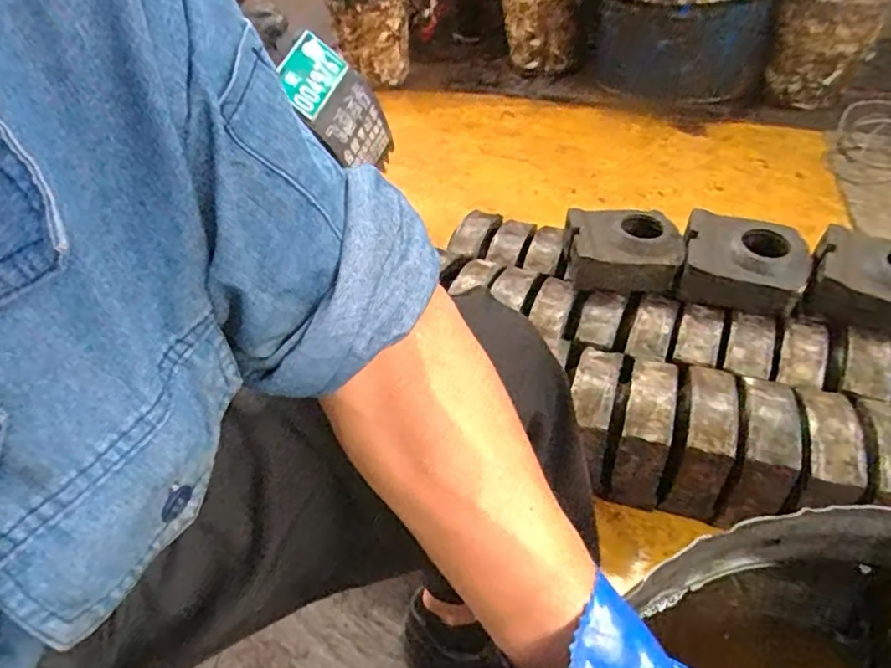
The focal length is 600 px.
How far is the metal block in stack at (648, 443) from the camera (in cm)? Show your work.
Edges: (660, 362), (632, 505)
Real span ≈ 21.8 cm
Span in the image = √((660 - 632)² + (505 - 362)²) = 146 px
Distance = focal length × real span / span in the image = 600 × 21.8 / 146 = 89.6 cm
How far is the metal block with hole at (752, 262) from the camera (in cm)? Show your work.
Edges: (686, 251), (810, 275)
Real span ≈ 20.6 cm
Span in the image = √((810 - 686)² + (275 - 251)²) = 126 px
Distance = focal length × real span / span in the image = 600 × 20.6 / 126 = 98.1 cm
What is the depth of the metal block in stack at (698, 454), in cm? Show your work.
Edges: (719, 370), (690, 516)
Real span ≈ 21.6 cm
Span in the image = √((719 - 690)² + (516 - 370)²) = 149 px
Distance = focal length × real span / span in the image = 600 × 21.6 / 149 = 87.0 cm
